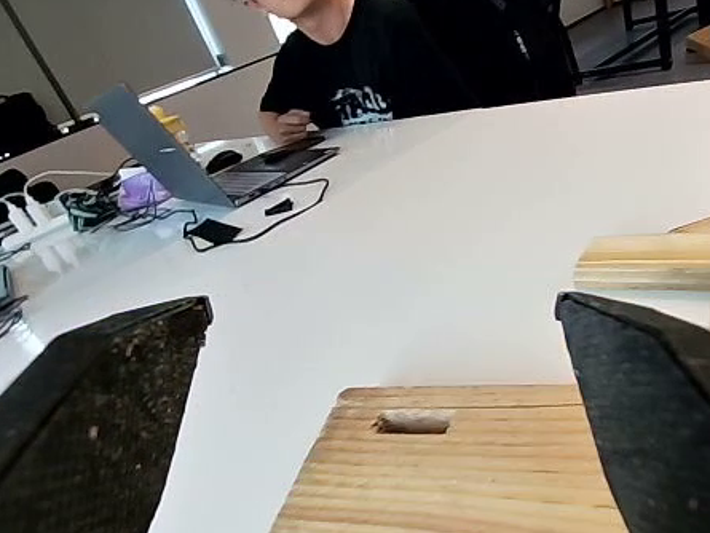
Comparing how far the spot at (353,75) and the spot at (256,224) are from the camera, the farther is the spot at (353,75).
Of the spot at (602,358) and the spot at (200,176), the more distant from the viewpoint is the spot at (200,176).
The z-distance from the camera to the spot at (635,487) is 0.07 m.
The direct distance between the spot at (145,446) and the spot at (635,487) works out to 0.07 m.
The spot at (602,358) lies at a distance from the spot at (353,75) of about 1.03 m.
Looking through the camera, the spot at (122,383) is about 0.07 m away.
